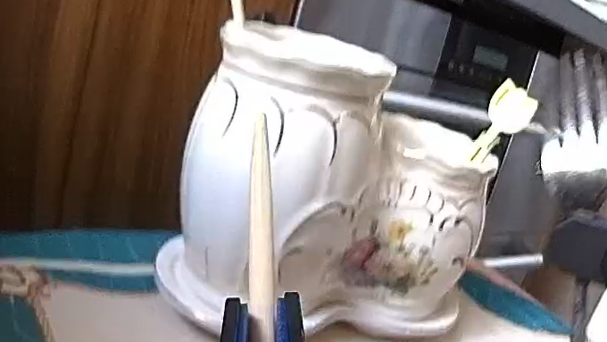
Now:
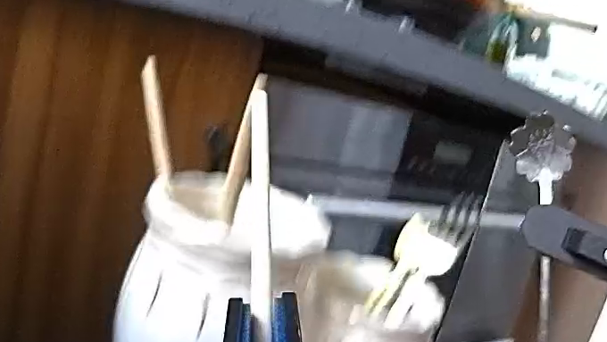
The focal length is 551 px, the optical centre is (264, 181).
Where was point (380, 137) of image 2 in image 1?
[421, 33]
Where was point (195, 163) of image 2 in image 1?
hidden
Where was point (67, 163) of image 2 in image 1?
[119, 43]
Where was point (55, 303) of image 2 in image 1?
[102, 185]
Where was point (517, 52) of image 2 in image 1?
out of view
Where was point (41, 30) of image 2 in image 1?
out of view
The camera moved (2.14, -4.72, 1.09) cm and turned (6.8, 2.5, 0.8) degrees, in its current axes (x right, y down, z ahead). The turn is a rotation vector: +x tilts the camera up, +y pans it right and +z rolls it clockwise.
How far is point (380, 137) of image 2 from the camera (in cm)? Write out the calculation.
In image 1: (421, 33)
Lens distortion: too large to triangulate
Depth ≈ 59.5 cm
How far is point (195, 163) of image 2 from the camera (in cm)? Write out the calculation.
In image 1: hidden, so can't triangulate
Depth ≈ 49.6 cm
